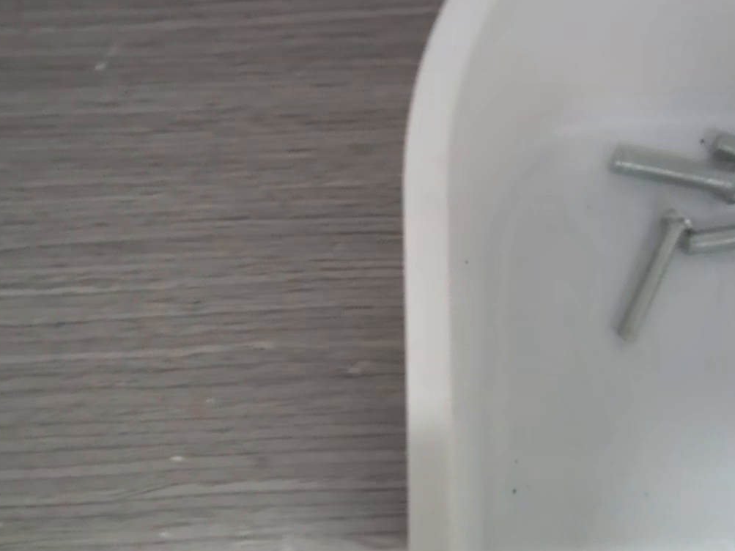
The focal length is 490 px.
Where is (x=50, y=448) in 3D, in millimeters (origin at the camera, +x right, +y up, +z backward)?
(-84, -44, -146)

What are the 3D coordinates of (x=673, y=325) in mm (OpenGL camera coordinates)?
(78, -12, -114)

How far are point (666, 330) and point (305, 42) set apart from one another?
0.121 meters

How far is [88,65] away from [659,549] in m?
0.194

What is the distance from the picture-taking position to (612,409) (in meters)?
0.115

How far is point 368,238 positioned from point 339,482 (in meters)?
0.062

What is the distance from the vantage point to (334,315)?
5.40 inches

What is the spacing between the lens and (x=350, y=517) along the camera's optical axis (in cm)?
13.1

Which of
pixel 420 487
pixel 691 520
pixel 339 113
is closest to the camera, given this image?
pixel 420 487

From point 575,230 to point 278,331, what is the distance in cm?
8.3

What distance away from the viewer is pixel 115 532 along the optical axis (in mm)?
140

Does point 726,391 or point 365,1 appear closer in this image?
point 726,391

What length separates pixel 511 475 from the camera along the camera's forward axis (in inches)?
4.61

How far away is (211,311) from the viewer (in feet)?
0.467

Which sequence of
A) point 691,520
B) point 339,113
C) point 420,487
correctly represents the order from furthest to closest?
point 339,113 → point 691,520 → point 420,487

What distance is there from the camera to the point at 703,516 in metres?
0.107

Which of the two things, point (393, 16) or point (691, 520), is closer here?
point (691, 520)

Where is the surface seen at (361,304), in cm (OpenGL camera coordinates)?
(-0.1, -0.8, -13.6)

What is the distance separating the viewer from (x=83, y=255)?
150mm

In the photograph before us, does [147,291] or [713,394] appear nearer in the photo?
[713,394]

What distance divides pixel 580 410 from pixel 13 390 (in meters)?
0.152

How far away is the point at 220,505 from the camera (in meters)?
0.136

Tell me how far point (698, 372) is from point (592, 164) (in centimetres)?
5.7
